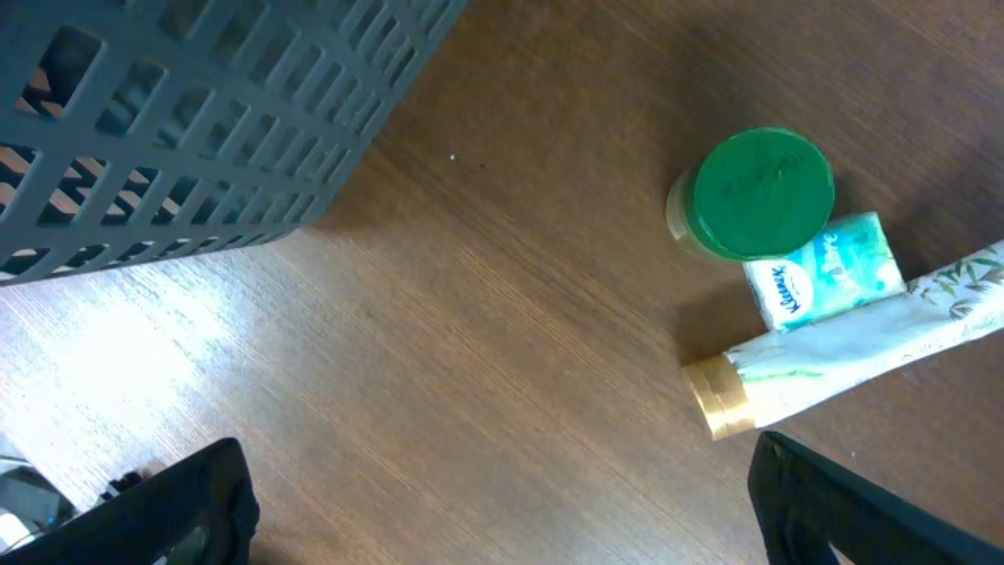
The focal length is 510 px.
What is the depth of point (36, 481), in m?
0.427
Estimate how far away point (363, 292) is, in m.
0.375
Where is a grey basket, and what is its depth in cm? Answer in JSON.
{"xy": [196, 109], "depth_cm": 18.4}
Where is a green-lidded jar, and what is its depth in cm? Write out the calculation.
Position in the image: (750, 201)
Edge pixels: (750, 131), (750, 259)
Size in the image = 259 − 131 = 128 px
Real size ≈ 6.4 cm
Depth = focal length × real size / size in the image = 510 × 6.4 / 128 = 25.5 cm
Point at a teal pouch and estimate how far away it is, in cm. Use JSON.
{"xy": [838, 273], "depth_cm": 29.7}
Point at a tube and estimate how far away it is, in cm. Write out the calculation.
Position in the image: (775, 375)
Edge pixels: (846, 313), (871, 377)
Size in the image = √((871 − 846)² + (377 − 313)²) = 69 px
Real size ≈ 3.8 cm
Depth = focal length × real size / size in the image = 510 × 3.8 / 69 = 28.1 cm
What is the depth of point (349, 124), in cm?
29.7
